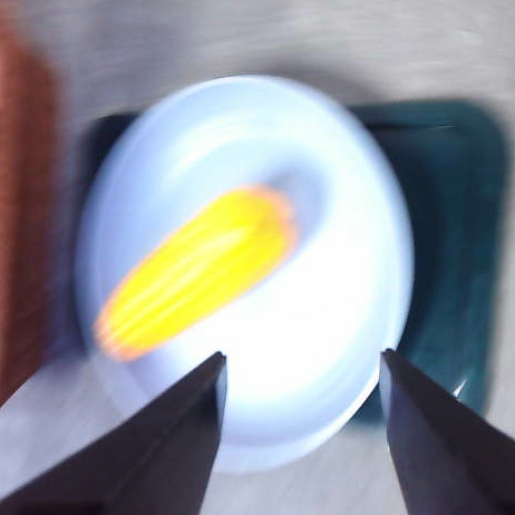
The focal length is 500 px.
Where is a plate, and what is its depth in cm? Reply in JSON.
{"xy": [360, 248], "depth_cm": 24.4}
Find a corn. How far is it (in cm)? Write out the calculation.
Pixel: (196, 271)
Endpoints: (166, 240), (221, 307)
Size in pixels = √((221 − 166)² + (307 − 240)²) = 87 px
Real size ≈ 4.4 cm
Depth = focal length × real size / size in pixels = 500 × 4.4 / 87 = 25.3 cm
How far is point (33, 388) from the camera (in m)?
0.375
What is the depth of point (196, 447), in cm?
9.7
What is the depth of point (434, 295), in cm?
23.4
